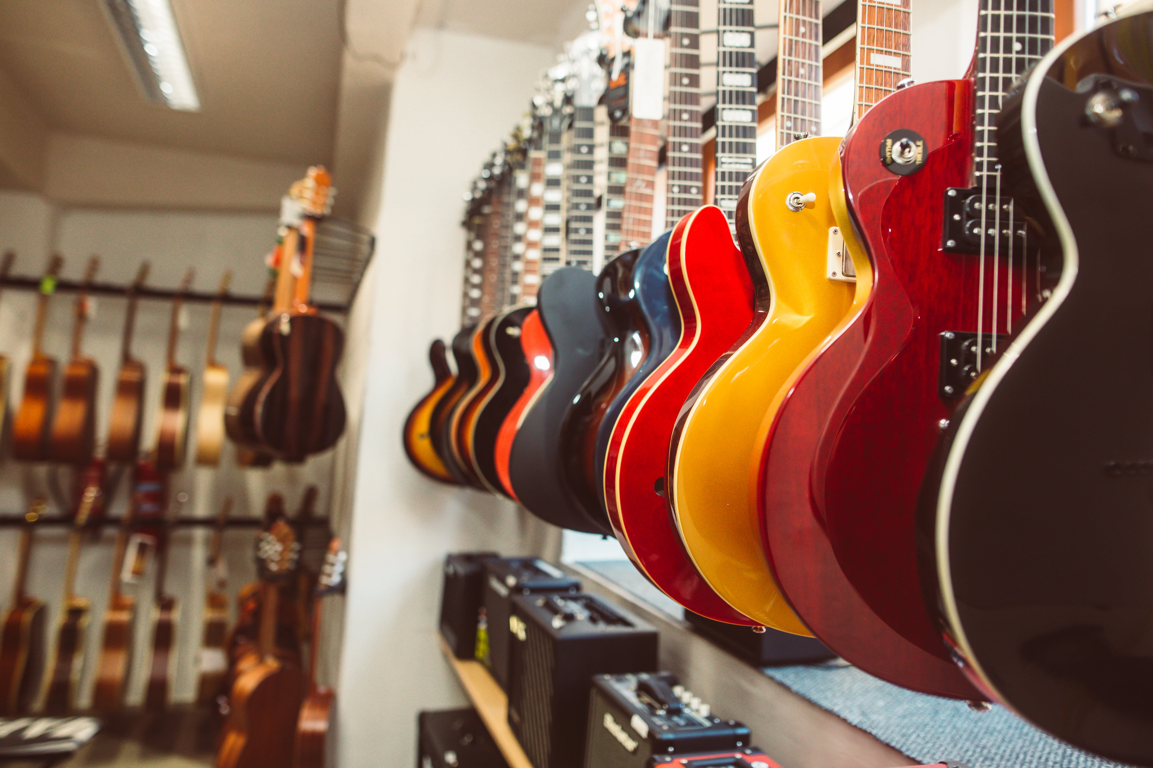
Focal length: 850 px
Tell me which of point (1105, 41) and the classical guitar near (303, 352) is more distant from the lens.
[A] point (1105, 41)
[B] the classical guitar near (303, 352)
[B]
Is point (1123, 494) more distant from the camera than 190 cm?
[A] No
[B] Yes
[A]
Camera distance of point (408, 594)?
[A] 449.1 cm
[B] 255.4 cm
[B]
Estimate the true distance between point (987, 491) and the classical guitar near (303, 352).
[A] 206.9 cm
[B] 370.3 cm
[A]
Give me the depth of point (987, 491).
[A] 113.2 cm
[B] 75.0 cm
[C] 32.9 cm
[D] 49.6 cm
[B]
How far from point (408, 594) is point (1105, 41)?
[A] 72.4 cm
[B] 224.2 cm
[C] 105.6 cm
[D] 153.8 cm
[B]
